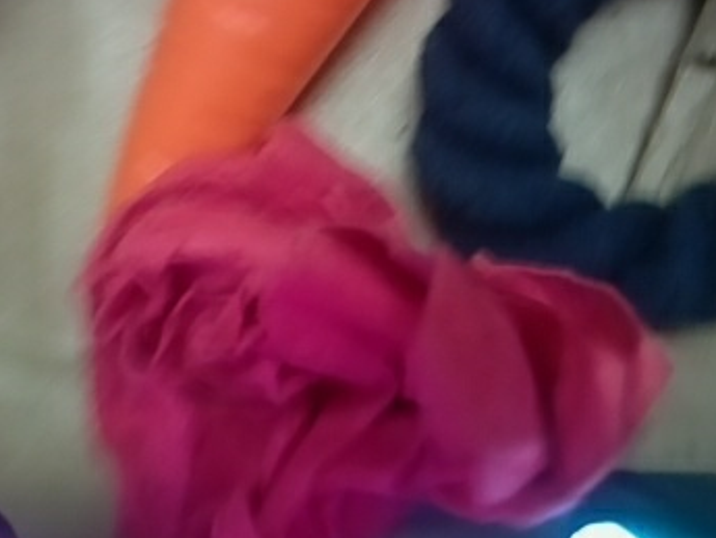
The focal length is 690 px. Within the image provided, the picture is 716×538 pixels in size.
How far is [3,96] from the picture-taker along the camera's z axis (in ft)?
0.310

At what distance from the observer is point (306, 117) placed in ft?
0.316

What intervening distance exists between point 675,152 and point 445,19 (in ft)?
0.118

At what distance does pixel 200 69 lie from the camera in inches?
3.32

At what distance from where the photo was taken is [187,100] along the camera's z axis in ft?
0.279

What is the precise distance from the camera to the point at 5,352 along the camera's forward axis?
9.5 centimetres

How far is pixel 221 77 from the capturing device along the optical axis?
3.33 inches

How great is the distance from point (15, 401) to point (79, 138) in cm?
4.0

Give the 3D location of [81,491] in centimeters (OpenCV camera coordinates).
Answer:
(-4.0, 3.3, 9.5)

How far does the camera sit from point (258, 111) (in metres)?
0.087

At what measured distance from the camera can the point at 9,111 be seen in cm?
9.5

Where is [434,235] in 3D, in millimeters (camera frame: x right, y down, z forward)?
(11, -5, 97)

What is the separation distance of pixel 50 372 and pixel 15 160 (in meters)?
0.032
